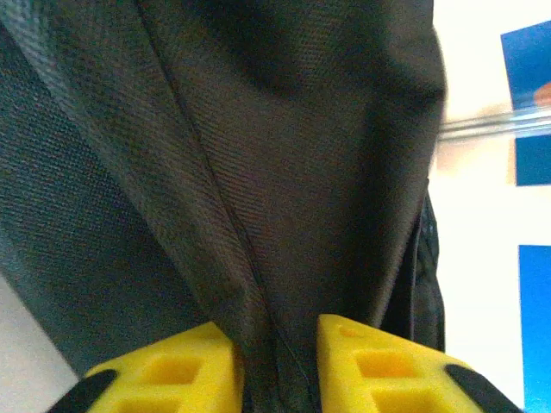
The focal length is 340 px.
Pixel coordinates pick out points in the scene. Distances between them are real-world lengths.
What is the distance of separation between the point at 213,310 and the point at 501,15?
50.4 centimetres

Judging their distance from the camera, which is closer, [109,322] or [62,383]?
[109,322]

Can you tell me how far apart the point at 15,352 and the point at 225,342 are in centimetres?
10.6

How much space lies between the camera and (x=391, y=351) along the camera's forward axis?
70 millimetres

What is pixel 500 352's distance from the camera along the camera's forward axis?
0.608m

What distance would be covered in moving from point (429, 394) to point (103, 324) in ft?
0.258

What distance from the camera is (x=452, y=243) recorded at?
26.86 inches

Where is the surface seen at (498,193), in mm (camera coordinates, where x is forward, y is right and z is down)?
(650, 432, -25)

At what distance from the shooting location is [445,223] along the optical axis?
2.283ft

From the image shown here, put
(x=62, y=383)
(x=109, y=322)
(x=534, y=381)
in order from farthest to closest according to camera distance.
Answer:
(x=534, y=381) → (x=62, y=383) → (x=109, y=322)

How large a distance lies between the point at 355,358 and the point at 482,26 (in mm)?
503

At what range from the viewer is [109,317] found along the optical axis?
8.9cm

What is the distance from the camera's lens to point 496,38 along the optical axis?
442 mm

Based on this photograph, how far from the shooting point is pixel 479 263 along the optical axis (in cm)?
64.9

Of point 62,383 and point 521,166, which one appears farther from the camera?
point 521,166

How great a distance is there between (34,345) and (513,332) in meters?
0.722

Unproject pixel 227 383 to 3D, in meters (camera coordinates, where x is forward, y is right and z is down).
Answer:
(0.068, -0.010, 0.035)

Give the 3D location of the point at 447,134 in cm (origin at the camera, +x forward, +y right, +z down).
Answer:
(70.8, 36.1, -15.0)

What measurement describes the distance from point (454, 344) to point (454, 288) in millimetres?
107

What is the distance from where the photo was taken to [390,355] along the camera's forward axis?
0.070 m

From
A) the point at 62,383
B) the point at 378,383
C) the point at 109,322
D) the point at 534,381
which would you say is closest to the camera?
the point at 378,383

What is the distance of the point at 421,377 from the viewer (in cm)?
6.1

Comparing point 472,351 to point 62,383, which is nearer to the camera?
point 62,383
